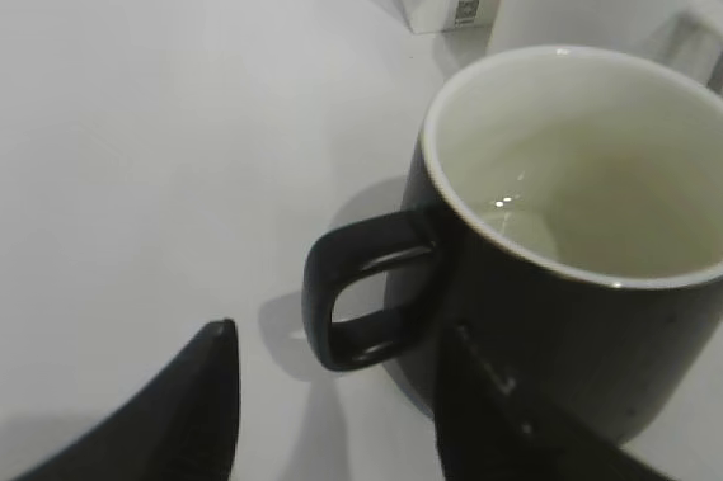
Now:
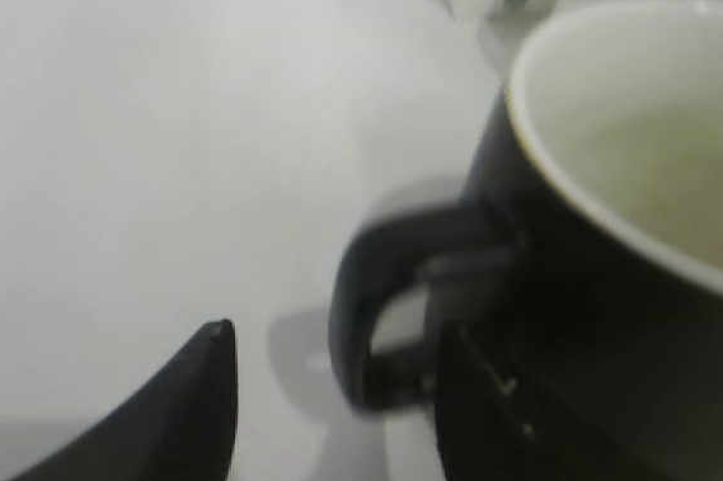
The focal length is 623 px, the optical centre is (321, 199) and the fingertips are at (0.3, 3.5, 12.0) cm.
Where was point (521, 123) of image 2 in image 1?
[430, 159]
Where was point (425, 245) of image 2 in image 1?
[366, 245]
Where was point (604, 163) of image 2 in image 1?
[519, 169]
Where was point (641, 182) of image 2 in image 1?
[548, 181]
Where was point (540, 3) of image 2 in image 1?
[486, 17]
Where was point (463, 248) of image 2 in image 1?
[394, 247]
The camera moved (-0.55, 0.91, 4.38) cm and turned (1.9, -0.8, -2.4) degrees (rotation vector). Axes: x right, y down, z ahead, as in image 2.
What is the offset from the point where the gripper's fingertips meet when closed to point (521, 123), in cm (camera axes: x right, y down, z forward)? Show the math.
Same point in image 1: (430, 159)
Lens distortion: small
With the camera's turn undone = (430, 159) rotated by (-1.9, 0.8, 2.4) degrees = (440, 184)
Parallax in x = 440 - 521 = -81 px
Pixels from centre = 440 - 321 = 119 px
Depth = (focal length × move right - pixels from centre × move ahead) / parallax = (623 × (-0.55) - 119 × 4.38) / (-81) = (-342.65 - 521.22) / (-81) = -863.87 / (-81) = 10.7 cm
Right of the camera = (x - centre x) × depth / focal length = (521 - 321) × 10.7 / 623 = 3.4 cm
Down from the camera = (y - centre y) × depth / focal length = (123 - 199) × 10.7 / 623 = -1.3 cm
From the fingertips = (right, down, depth) - fingertips = (3.4, -1.3, 10.7) - (0.3, 3.5, 12.0) = (3.1, -4.8, -1.3) cm
Is that point where the fingertips would close? no
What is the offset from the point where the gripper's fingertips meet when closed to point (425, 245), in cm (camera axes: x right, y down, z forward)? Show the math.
Same point in image 1: (366, 245)
Lens distortion: small
With the camera's turn undone = (366, 245) rotated by (-1.9, 0.8, 2.4) degrees = (372, 268)
Parallax in x = 372 - 425 = -53 px
Pixels from centre = 372 - 321 = 51 px
Depth = (focal length × move right - pixels from centre × move ahead) / parallax = (623 × (-0.55) - 51 × 4.38) / (-53) = (-342.65 - 223.38) / (-53) = -566.03 / (-53) = 10.7 cm
Right of the camera = (x - centre x) × depth / focal length = (425 - 321) × 10.7 / 623 = 1.8 cm
Down from the camera = (y - centre y) × depth / focal length = (245 - 199) × 10.7 / 623 = 0.8 cm
From the fingertips = (right, down, depth) - fingertips = (1.8, 0.8, 10.7) - (0.3, 3.5, 12.0) = (1.5, -2.7, -1.3) cm
Is that point where the fingertips would close? no
